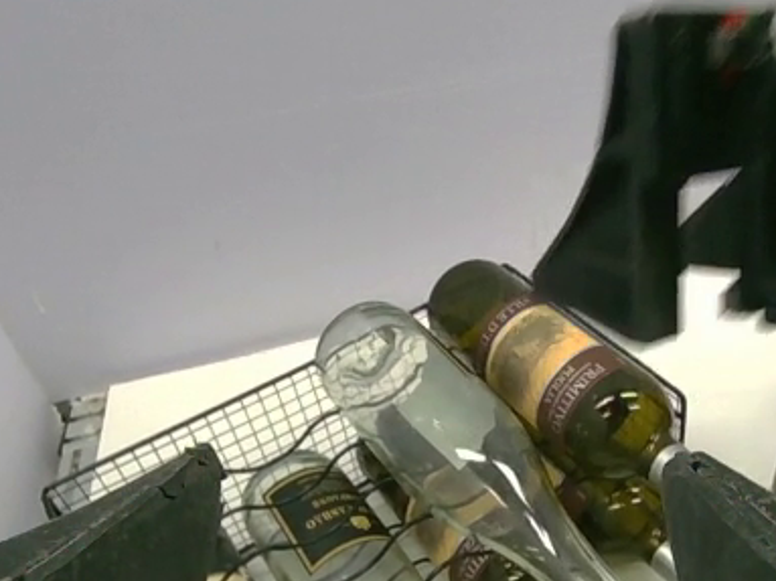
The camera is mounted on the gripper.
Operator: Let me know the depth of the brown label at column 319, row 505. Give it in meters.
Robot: The depth is 0.546 metres.
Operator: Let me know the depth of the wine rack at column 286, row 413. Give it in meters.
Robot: The depth is 0.744 metres.
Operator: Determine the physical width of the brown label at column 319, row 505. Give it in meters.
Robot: It measures about 0.057 metres.
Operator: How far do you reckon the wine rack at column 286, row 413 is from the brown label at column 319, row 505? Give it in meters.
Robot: Straight line: 0.216 metres.
